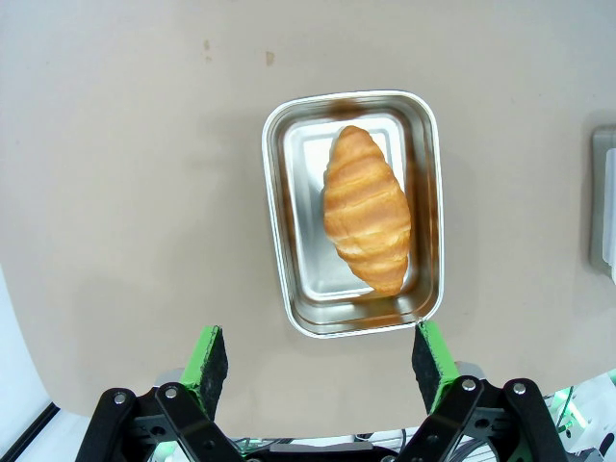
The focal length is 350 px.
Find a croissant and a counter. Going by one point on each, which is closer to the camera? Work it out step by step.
Croissant: at (366, 211), depth ≈ 25.8 cm
Counter: at (126, 192), depth ≈ 30.1 cm
Depths: 25.8 < 30.1
Closer: croissant
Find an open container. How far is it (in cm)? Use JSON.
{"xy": [279, 241], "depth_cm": 26.1}
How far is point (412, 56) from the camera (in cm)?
26.9
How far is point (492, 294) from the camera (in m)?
0.325
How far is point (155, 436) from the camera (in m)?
0.087
